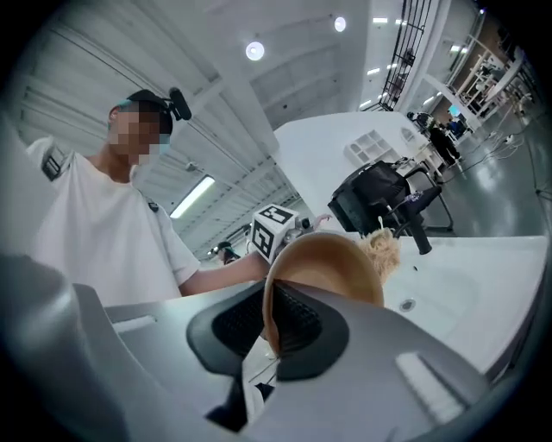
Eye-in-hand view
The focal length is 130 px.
(1) The surface at (256, 169) or the surface at (344, 222): which one is nearer the camera?
Solution: The surface at (344, 222).
(2) Say whether the surface at (384, 190) sits closer to the lens than the surface at (243, 197) does. (yes/no)
Solution: Yes.
(3) Straight-line distance, the surface at (228, 168) to the surface at (384, 190)? A rough figure will do.
Solution: 262 cm.
(4) In the actual world, the surface at (256, 169) is how far from the surface at (355, 119)? A rough figure will do.
Solution: 306 cm.
(5) depth from camera for the surface at (244, 171)
A rough figure will do.
Solution: 287 cm.
(6) How far from the camera would you say the surface at (355, 119) is? A rough figure will do.
Solution: 271 cm.
(7) If I drew a straight line from the surface at (344, 222) to the surface at (244, 171), how long would it be? A rough figure will do.
Solution: 233 cm.
(8) Is the camera more than 490 cm away from the surface at (228, 168)? (yes/no)
Solution: No.
